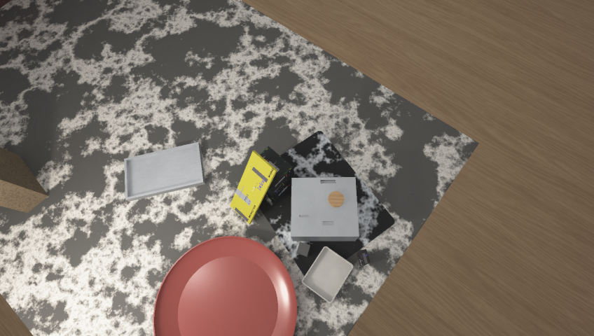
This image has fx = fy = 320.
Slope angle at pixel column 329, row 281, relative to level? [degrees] 0°.
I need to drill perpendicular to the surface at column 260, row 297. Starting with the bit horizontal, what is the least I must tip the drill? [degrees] 90°.
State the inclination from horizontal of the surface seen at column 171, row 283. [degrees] 31°.
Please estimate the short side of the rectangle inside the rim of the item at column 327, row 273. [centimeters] 6.6 cm.
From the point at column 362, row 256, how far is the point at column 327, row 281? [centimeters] 9.7 cm.
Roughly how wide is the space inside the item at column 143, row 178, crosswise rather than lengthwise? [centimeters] 9.2 cm.
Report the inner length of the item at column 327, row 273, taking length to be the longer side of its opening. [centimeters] 8.2 cm.
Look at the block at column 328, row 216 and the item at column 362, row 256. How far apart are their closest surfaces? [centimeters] 2.5 cm.
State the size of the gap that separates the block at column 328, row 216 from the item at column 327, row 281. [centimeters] 1.2 cm.
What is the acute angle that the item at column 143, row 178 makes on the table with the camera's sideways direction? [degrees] 13°.
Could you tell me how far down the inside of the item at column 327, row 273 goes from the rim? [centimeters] 0.8 cm.
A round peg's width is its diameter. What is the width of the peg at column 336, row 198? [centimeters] 3.1 cm.
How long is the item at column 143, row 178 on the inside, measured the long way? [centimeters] 16.6 cm.
